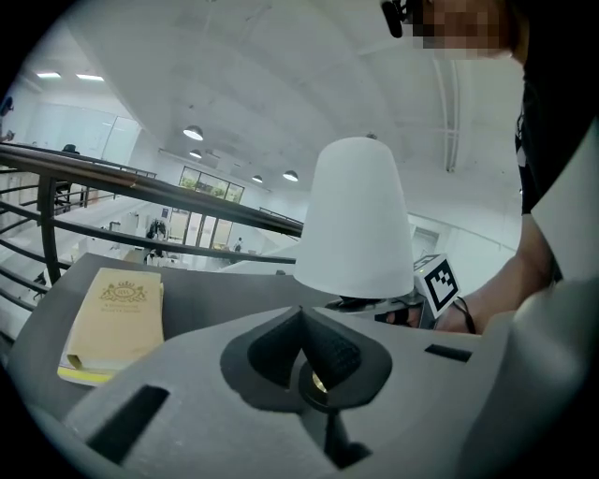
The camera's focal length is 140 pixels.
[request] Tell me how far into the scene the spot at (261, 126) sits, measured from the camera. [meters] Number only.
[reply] 3.77
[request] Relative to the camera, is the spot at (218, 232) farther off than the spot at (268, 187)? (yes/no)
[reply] No.
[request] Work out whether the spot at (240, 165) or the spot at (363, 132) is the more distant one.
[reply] spot at (240, 165)
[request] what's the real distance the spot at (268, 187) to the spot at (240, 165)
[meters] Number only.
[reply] 1.91
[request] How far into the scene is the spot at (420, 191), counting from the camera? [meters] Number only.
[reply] 2.95
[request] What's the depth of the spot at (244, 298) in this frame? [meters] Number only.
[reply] 0.45
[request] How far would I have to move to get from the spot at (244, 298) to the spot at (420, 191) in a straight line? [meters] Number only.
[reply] 4.43
